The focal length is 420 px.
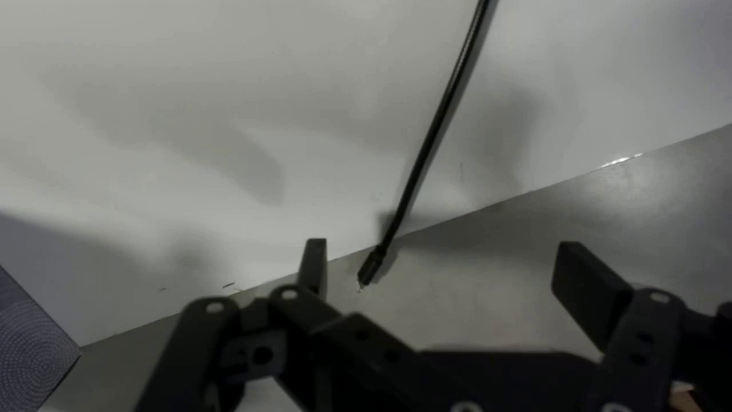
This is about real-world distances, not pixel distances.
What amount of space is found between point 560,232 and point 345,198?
0.10 meters

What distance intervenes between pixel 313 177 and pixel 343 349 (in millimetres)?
105

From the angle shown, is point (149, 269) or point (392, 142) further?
point (149, 269)

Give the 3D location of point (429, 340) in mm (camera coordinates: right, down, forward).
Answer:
(32, 70, 222)

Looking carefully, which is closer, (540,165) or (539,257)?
(540,165)

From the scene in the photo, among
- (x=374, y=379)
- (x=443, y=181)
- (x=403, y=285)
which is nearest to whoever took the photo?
(x=374, y=379)

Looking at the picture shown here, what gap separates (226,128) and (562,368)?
146mm

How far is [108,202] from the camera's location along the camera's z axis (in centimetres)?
19.4

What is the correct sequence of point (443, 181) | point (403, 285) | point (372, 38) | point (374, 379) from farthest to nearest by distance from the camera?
point (403, 285)
point (443, 181)
point (372, 38)
point (374, 379)

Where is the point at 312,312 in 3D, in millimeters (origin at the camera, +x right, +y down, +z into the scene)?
(-14, 27, 107)

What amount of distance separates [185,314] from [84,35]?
4.78 inches

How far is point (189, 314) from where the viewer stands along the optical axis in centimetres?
10.5

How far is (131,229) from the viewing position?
200 millimetres

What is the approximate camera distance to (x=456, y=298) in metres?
0.21

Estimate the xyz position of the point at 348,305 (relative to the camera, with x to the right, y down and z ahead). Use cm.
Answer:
(-1.0, 5.0, 21.3)

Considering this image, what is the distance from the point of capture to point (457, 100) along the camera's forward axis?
16.2 cm

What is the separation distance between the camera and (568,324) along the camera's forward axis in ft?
0.69

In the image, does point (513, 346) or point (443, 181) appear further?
point (513, 346)

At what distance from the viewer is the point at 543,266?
196 mm

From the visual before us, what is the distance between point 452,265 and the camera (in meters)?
0.20

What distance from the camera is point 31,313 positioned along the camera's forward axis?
22.1cm

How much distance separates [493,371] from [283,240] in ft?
0.42

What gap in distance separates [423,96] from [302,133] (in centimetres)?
5.0
